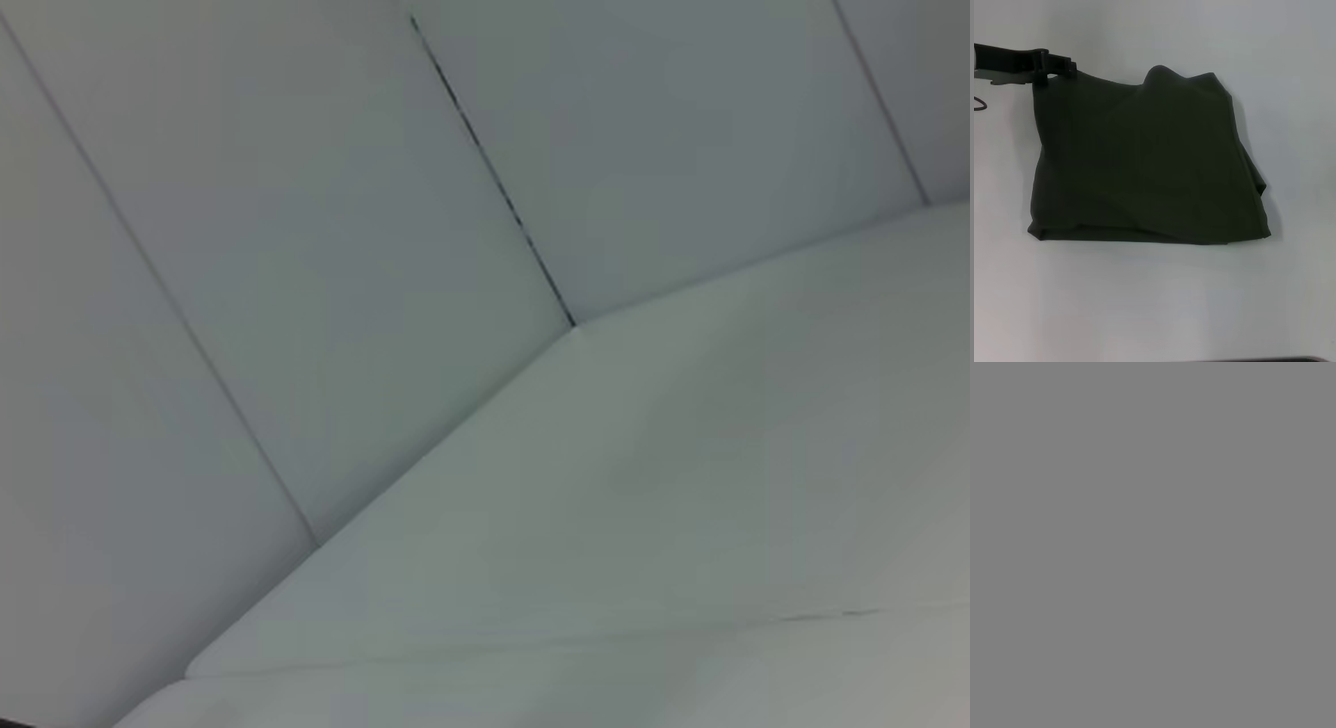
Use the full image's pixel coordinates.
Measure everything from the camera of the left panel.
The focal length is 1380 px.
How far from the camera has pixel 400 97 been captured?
4.421 feet

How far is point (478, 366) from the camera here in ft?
4.459

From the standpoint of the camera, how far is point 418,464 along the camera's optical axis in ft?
4.111

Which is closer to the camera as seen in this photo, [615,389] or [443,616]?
[443,616]

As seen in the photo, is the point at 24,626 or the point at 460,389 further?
the point at 460,389

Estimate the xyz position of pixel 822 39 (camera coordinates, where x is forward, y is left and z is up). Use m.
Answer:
(1.123, -0.266, 0.255)

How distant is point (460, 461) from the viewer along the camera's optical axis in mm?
1187

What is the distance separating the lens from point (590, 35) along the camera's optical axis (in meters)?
1.250

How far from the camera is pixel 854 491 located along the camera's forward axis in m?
0.729

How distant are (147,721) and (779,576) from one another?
1.653 ft

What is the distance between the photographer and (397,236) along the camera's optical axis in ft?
4.332

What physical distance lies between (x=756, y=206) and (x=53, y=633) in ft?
2.264

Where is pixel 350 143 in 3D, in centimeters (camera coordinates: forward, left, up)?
(130.1, 12.7, 20.8)

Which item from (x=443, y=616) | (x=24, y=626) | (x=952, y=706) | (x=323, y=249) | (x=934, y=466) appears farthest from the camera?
(x=323, y=249)

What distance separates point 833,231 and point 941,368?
396 millimetres

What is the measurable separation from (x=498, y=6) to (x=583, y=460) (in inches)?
19.51

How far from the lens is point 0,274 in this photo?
41.47 inches

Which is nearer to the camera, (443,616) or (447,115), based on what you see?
(443,616)

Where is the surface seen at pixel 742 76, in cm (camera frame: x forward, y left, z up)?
(118.1, -21.4, 24.0)

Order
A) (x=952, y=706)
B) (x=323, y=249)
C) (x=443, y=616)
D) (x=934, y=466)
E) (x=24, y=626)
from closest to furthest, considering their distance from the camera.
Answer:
(x=952, y=706)
(x=934, y=466)
(x=443, y=616)
(x=24, y=626)
(x=323, y=249)

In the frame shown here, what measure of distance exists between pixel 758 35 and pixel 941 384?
44.8 centimetres

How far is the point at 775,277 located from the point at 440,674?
560 mm

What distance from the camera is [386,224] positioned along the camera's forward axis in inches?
51.75
